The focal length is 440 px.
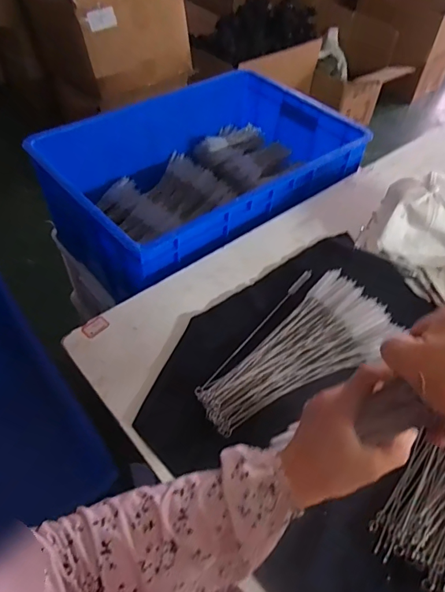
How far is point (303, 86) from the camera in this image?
2.085 meters

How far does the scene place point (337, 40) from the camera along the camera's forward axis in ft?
7.297

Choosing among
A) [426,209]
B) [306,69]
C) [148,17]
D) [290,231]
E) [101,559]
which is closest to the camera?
[101,559]

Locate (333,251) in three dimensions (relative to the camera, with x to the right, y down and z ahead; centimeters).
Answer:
(18.7, -7.5, 75.2)

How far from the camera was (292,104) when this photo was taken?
1.043m

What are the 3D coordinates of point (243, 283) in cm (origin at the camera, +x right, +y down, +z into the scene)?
(3.4, -2.0, 71.1)

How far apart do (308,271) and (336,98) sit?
1662 millimetres

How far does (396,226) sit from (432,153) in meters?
0.404

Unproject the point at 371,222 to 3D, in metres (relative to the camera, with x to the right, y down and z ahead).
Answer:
(0.258, -0.127, 0.769)

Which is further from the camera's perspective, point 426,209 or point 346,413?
point 426,209

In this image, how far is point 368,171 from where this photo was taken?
0.934m

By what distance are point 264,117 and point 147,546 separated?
3.494 ft

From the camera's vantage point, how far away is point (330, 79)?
206.4 centimetres

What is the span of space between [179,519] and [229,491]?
44 millimetres

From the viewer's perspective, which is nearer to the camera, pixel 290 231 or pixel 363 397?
pixel 363 397

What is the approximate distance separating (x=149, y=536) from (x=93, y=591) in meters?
0.052

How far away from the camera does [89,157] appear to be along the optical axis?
0.941 meters

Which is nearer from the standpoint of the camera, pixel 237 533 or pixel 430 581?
pixel 237 533

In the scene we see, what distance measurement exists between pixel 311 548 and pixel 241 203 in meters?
0.533

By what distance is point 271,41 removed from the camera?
175.7 centimetres

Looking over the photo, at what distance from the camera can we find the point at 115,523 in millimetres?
343

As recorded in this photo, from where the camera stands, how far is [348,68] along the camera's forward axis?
2219mm

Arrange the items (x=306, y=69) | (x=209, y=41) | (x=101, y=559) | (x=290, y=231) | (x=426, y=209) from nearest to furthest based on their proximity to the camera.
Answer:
(x=101, y=559), (x=426, y=209), (x=290, y=231), (x=209, y=41), (x=306, y=69)
